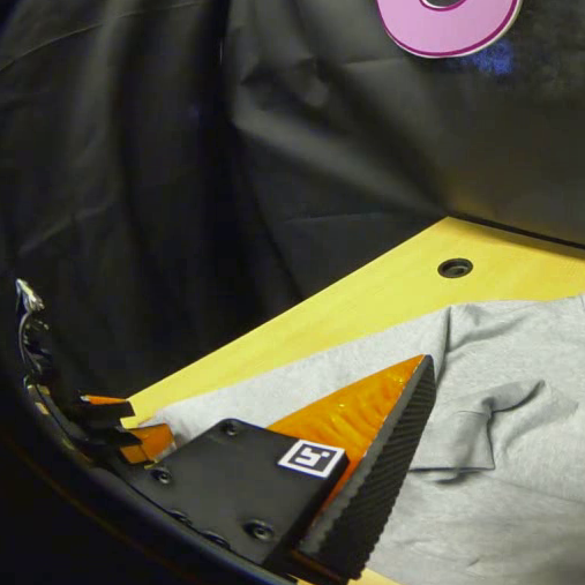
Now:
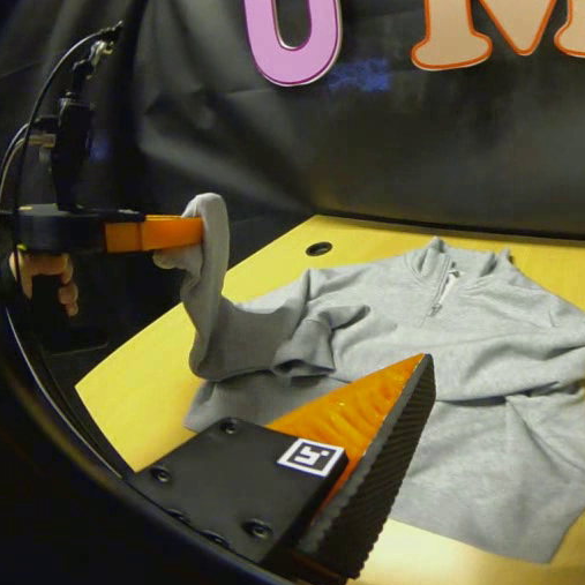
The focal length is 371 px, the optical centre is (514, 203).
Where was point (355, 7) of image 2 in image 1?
out of view
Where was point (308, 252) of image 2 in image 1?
[441, 270]
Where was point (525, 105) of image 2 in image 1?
out of view
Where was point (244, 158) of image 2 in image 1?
[364, 143]
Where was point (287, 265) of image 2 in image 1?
[415, 288]
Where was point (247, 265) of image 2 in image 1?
[360, 280]
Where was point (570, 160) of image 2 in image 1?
out of view
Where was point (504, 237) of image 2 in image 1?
out of view
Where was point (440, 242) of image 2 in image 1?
out of view
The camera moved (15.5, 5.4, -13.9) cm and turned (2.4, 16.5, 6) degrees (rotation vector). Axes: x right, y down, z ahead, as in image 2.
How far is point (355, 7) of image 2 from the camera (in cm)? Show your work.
Match in image 1: out of view, so can't triangulate
Depth ≈ 49.5 cm
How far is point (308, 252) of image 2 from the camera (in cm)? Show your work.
Match in image 1: (441, 270)
Lens distortion: too large to triangulate
Depth ≈ 65.5 cm
